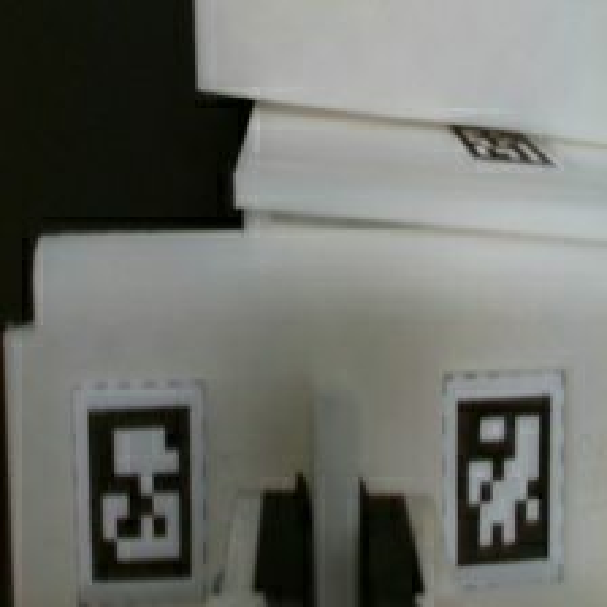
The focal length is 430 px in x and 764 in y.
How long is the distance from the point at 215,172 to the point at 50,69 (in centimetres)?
5.1

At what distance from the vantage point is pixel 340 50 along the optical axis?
0.102 meters

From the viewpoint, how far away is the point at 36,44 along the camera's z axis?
5.02 inches

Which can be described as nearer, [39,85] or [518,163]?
[518,163]

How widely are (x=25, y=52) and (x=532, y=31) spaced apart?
141 millimetres

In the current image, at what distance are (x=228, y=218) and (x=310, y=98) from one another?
1.89 inches

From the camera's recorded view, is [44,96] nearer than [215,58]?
No

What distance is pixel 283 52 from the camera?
102 mm

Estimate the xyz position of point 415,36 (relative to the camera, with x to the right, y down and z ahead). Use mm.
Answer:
(26, -35, 102)

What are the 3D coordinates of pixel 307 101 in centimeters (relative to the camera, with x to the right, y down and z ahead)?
(0.0, -2.7, 10.4)

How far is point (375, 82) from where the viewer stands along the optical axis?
104 mm

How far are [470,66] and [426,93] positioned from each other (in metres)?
0.011

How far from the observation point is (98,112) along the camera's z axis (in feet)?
0.435

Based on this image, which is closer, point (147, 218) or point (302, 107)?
point (302, 107)

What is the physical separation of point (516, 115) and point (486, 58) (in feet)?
0.038

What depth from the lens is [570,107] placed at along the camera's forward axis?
0.351 feet

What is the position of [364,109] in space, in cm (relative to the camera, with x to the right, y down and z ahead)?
(1.4, -2.6, 10.5)

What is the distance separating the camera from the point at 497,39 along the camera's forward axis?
0.339ft

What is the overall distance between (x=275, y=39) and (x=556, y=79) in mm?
69

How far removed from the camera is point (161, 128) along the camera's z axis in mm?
134

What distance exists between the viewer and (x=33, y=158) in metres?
0.136
